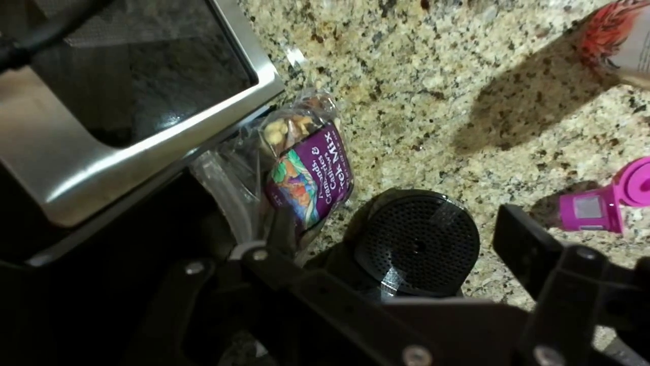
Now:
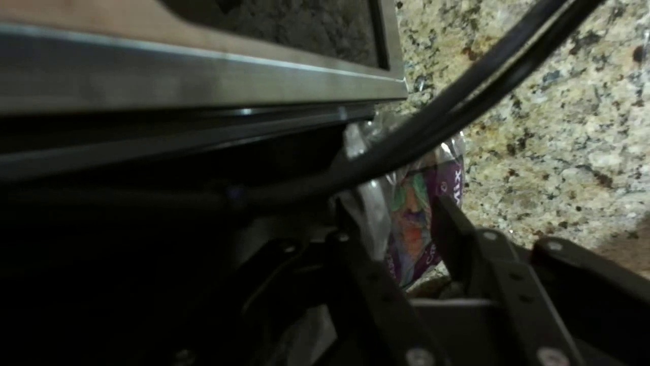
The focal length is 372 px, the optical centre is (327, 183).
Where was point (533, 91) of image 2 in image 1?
[370, 51]
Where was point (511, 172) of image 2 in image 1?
[379, 112]
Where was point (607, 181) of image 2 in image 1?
[440, 95]
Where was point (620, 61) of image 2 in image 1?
[415, 12]
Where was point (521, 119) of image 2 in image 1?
[370, 73]
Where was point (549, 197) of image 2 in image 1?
[410, 120]
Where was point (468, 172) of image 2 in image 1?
[351, 123]
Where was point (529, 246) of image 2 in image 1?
[412, 159]
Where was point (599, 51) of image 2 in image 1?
[399, 9]
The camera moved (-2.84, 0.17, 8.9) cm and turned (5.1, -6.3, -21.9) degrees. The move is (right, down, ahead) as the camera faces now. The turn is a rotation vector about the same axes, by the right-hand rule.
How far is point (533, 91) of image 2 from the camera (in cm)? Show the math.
Match in image 1: (370, 51)
Lens distortion: small
Without the rotation = (370, 51) rotated by (-5.1, 6.3, 21.9) degrees = (450, 117)
Parallax in x = 450 - 533 = -83 px
Pixels from centre = 450 - 327 = 123 px
Depth = (focal length * move right - pixels from centre * move ahead) / parallax = (372 * (-2.84) - 123 * 8.9) / (-83) = (-1056.48 - 1094.7) / (-83) = -2151.18 / (-83) = 25.9 cm
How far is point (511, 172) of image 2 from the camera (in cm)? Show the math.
Match in image 1: (379, 112)
Lens distortion: small
Without the rotation = (379, 112) rotated by (-5.1, 6.3, 21.9) degrees = (437, 176)
Parallax in x = 437 - 511 = -74 px
Pixels from centre = 437 - 327 = 110 px
Depth = (focal length * move right - pixels from centre * move ahead) / parallax = (372 * (-2.84) - 110 * 8.9) / (-74) = (-1056.48 - 979) / (-74) = -2035.48 / (-74) = 27.5 cm
